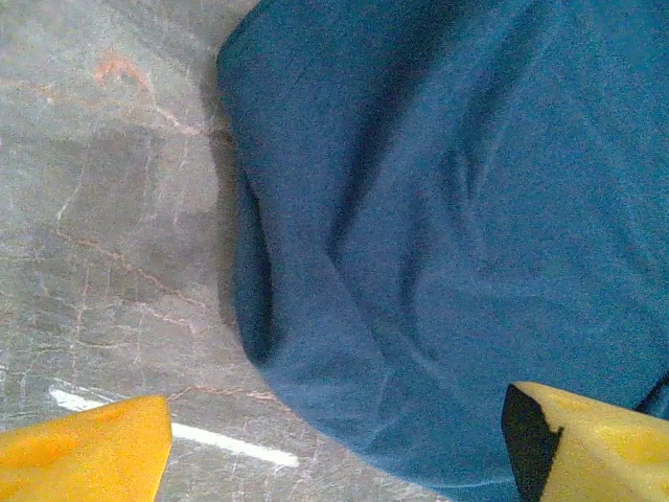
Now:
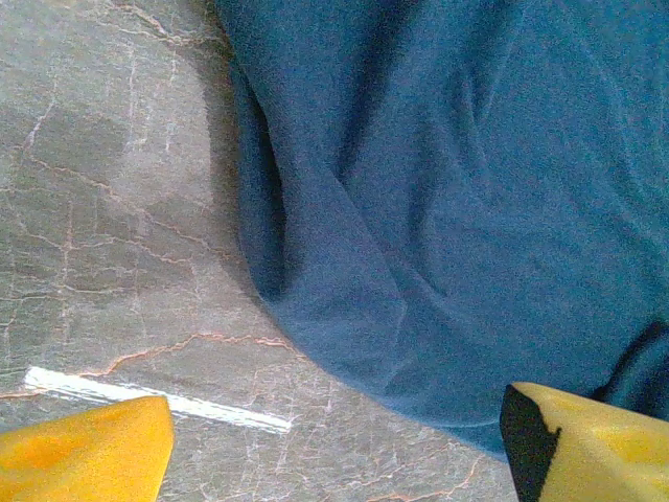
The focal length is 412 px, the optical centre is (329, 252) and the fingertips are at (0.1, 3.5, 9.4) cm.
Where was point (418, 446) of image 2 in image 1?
[405, 500]
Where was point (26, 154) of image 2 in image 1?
[53, 229]
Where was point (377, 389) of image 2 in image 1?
[361, 447]
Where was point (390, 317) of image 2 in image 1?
[374, 380]
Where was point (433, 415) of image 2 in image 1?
[419, 474]
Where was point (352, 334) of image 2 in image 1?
[335, 395]
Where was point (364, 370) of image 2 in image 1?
[347, 429]
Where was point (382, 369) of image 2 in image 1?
[364, 429]
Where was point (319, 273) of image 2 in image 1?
[303, 341]
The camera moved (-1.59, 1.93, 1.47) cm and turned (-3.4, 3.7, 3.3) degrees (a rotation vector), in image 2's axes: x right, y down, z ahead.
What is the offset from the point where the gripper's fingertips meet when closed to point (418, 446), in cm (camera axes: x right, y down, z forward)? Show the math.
Match in image 1: (405, 500)
Lens distortion: small
Corrected for the turn = (405, 500) rotated by (3.4, -3.7, -3.3) degrees = (389, 462)
Parallax in x = 389 − 418 = -29 px
Pixels from centre = 389 − 329 = 60 px
Depth = (focal length × move right − pixels from centre × move ahead) / parallax = (412 × (-1.59) − 60 × 1.47) / (-29) = (-655.08 − 88.2) / (-29) = -743.28 / (-29) = 25.6 cm
Right of the camera = (x − centre x) × depth / focal length = (418 − 329) × 25.6 / 412 = 5.5 cm
Down from the camera = (y − centre y) × depth / focal length = (446 − 252) × 25.6 / 412 = 12.1 cm
From the fingertips = (right, down, depth) − fingertips = (5.5, 12.1, 25.6) − (0.1, 3.5, 9.4) = (5.4, 8.6, 16.2) cm
Between the fingers? no
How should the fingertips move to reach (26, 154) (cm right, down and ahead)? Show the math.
Match in image 1: (53, 229)
Lens distortion: small
Corrected for the turn = (53, 229) rotated by (3.4, -3.7, -3.3) degrees = (10, 220)
Parallax in y = 220 − 154 = 66 px
Pixels from centre = 220 − 252 = -32 px
Depth = (focal length × move down − pixels from centre × move ahead) / parallax = (412 × 1.93 − (-32) × 1.47) / 66 = (795.16 − (-47.04)) / 66 = 842.2 / 66 = 12.8 cm
Right of the camera = (x − centre x) × depth / focal length = (26 − 329) × 12.8 / 412 = -9.4 cm
Down from the camera = (y − centre y) × depth / focal length = (154 − 252) × 12.8 / 412 = -3.0 cm
From the fingertips = (right, down, depth) − fingertips = (-9.4, -3.0, 12.8) − (0.1, 3.5, 9.4) = (-9.5, -6.5, 3.4) cm
Between the fingers? no
